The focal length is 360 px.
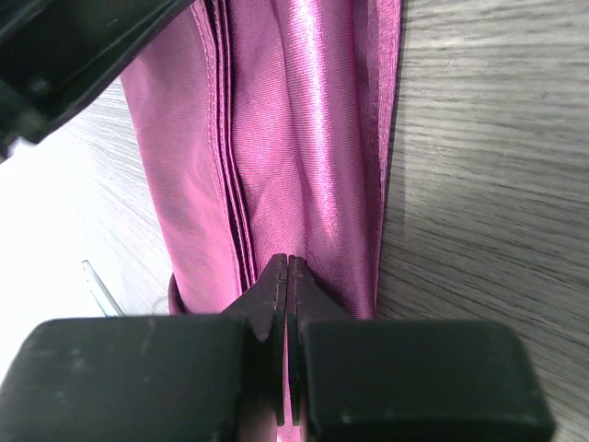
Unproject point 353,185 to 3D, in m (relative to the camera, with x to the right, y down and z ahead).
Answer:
(0.017, -0.010, 0.104)

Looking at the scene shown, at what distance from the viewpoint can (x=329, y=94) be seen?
9.6 cm

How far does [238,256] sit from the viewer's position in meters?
0.164

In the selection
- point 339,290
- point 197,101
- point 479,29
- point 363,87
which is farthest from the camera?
point 197,101

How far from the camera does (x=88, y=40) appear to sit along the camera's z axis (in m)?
0.107

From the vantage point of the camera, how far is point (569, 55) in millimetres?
68

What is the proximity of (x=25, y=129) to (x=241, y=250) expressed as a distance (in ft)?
0.293

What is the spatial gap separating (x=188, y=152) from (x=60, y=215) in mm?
670

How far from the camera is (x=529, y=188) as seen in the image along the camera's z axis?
7.9 centimetres

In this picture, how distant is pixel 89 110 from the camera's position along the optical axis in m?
0.353

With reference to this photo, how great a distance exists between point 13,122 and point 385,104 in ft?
0.338

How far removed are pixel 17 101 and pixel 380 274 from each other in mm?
118

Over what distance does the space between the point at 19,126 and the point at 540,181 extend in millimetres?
135

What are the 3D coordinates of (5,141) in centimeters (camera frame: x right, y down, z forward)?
(-8.5, -2.3, 10.5)

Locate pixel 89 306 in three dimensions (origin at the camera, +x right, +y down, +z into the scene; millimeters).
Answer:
(-468, 194, 810)

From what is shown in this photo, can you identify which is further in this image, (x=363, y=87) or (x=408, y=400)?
(x=363, y=87)

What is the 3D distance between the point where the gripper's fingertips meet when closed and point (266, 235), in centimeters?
1.5

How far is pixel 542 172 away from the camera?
7.7 cm

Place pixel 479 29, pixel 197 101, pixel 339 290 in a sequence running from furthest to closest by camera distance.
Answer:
pixel 197 101 > pixel 339 290 > pixel 479 29

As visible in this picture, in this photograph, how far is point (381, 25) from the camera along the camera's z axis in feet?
0.299

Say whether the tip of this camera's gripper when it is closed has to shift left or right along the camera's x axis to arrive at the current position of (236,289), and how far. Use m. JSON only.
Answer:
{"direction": "left", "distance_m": 0.027}

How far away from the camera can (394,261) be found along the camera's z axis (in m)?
0.115

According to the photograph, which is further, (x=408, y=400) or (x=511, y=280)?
(x=511, y=280)

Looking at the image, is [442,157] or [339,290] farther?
[339,290]

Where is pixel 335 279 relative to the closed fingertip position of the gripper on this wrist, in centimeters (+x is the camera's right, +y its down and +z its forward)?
(1.6, 0.1, -3.1)

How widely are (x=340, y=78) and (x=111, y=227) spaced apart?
0.412 m

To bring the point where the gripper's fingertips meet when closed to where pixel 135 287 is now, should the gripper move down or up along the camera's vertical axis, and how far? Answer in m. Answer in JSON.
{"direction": "down", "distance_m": 0.062}
